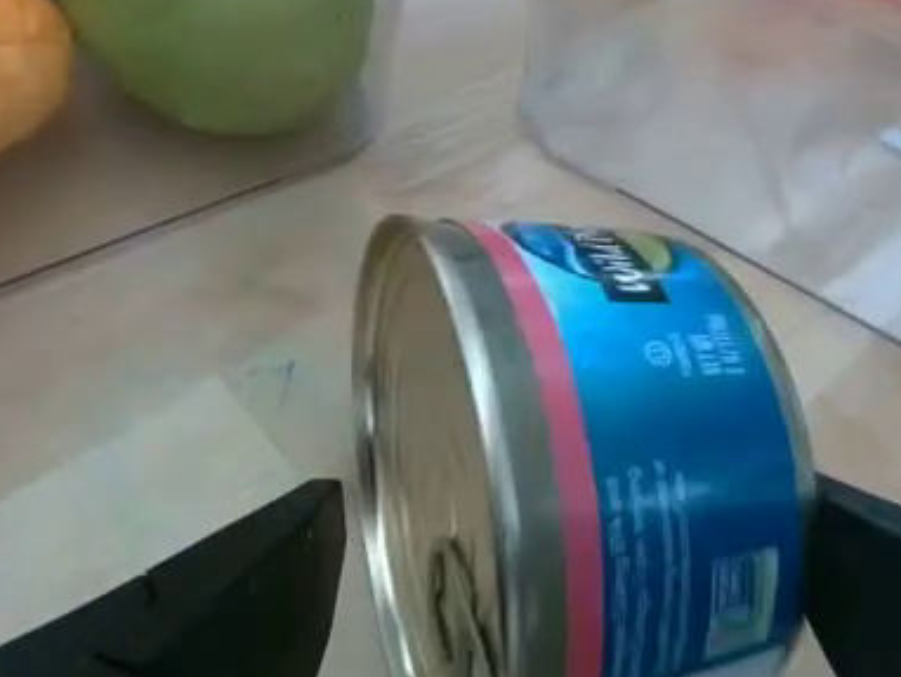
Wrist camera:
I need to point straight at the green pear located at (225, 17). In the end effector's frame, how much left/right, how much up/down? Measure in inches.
2.7 inches left, then 2.8 inches up
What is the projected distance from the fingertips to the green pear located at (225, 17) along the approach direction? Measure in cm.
About 8.7 centimetres
